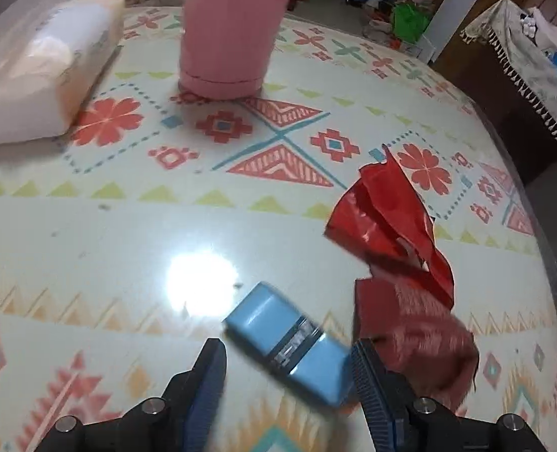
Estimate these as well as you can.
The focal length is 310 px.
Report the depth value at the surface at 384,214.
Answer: About 16.3 cm from the camera.
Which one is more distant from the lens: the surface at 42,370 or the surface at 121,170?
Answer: The surface at 121,170 is deeper.
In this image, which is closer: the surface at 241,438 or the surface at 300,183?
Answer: The surface at 241,438 is nearer the lens.
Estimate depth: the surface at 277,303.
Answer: It's about 13.1 cm away.
